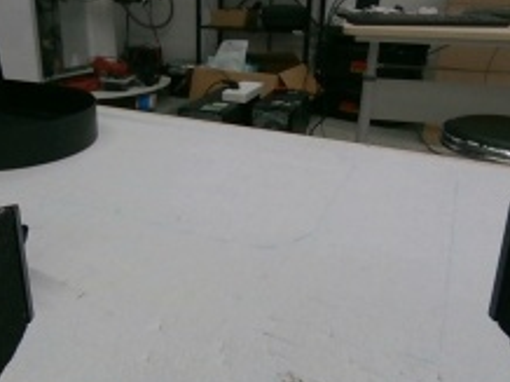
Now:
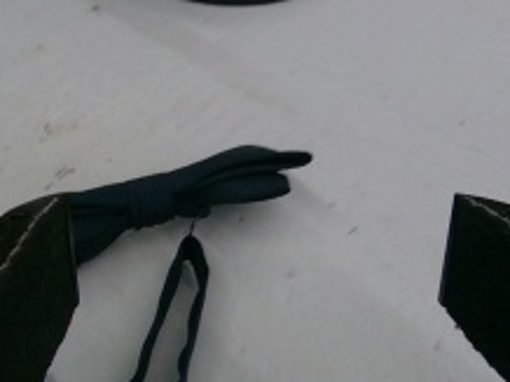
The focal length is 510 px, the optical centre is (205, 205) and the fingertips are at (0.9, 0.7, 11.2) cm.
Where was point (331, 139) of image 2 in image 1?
[70, 241]
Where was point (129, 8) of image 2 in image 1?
out of view
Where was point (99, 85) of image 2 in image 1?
out of view
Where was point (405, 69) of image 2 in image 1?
[138, 193]
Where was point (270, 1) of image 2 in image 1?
[29, 164]
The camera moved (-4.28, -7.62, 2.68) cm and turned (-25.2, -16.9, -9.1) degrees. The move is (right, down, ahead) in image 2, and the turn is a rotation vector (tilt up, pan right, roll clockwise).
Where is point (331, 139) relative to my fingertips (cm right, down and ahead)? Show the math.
Same point in image 1: (70, 241)
Lens distortion: small
With the camera's turn undone = (70, 241) rotated by (25.2, 16.9, 9.1) degrees = (236, -1)
Disparity in y = -1 - 139 = -140 px
Pixels from centre = -1 - 205 = -206 px
Depth = (focal length * move down - pixels from centre * move ahead) / disparity = (510 * (-7.62) - (-206) * 2.68) / (-140) = (-3886.2 - (-552.08)) / (-140) = -3334.12 / (-140) = 23.8 cm
Right of the camera = (x - centre x) * depth / focal length = (331 - 205) * 23.8 / 510 = 5.9 cm
Down from the camera = (y - centre y) * depth / focal length = (139 - 205) * 23.8 / 510 = -3.1 cm
From the fingertips = (right, down, depth) - fingertips = (5.9, -3.1, 23.8) - (0.9, 0.7, 11.2) = (5.0, -3.8, 12.6) cm
If I closed now, would that point be between the fingertips? no
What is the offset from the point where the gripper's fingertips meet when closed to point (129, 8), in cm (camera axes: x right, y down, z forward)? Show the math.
Same point in image 1: out of view, so can't triangulate
Depth by eye ~ 32.4 cm
Right of the camera = (x - centre x) * depth / focal length = (129 - 205) * 32.4 / 510 = -4.8 cm
Down from the camera = (y - centre y) * depth / focal length = (8 - 205) * 32.4 / 510 = -12.5 cm
From the fingertips = (right, down, depth) - fingertips = (-4.8, -12.5, 32.4) - (0.9, 0.7, 11.2) = (-5.7, -13.2, 21.2) cm
If I closed now, would that point be between the fingertips? no
